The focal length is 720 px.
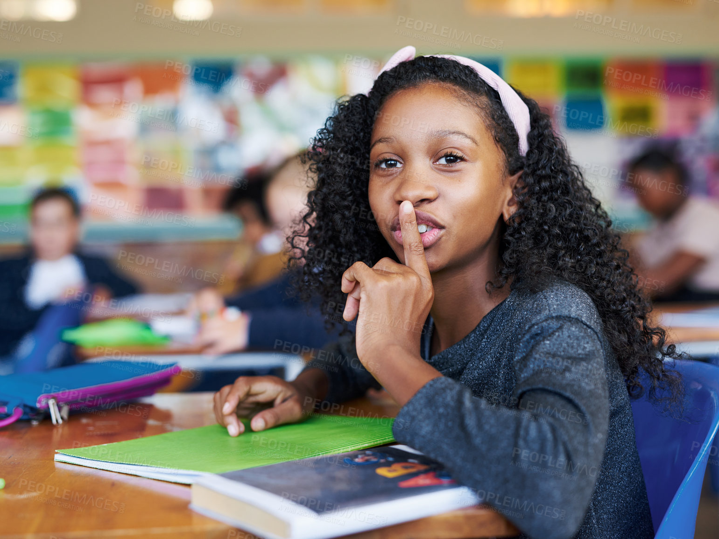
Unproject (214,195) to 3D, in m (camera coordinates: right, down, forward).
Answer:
(-0.95, -0.49, 4.76)

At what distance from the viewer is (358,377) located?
143cm

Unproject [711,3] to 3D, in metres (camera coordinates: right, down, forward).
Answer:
(2.36, -1.78, 4.88)

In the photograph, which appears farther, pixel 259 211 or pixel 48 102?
pixel 48 102

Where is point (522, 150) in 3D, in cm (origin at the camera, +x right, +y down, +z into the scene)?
(28, -21, 127)

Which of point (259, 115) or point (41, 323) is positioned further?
point (259, 115)

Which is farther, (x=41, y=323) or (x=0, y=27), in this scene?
(x=0, y=27)

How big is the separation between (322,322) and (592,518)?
4.83ft

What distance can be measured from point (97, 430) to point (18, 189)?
12.9ft

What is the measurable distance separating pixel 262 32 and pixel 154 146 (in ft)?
3.35

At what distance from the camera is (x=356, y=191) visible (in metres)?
1.47

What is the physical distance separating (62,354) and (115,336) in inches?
31.9

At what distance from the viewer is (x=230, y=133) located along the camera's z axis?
15.7ft

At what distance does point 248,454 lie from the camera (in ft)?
3.18

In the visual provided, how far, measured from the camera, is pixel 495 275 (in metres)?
1.27

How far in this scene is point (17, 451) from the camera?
1.06m

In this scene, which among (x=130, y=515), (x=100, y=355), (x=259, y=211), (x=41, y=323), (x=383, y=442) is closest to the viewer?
(x=130, y=515)

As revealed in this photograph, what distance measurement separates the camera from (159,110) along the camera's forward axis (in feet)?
15.5

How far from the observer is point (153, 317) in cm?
265

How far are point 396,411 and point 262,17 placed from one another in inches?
155

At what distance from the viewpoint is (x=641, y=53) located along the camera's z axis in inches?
192

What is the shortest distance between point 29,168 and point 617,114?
3.90 meters

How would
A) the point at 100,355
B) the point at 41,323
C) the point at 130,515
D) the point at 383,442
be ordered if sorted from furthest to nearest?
the point at 41,323
the point at 100,355
the point at 383,442
the point at 130,515
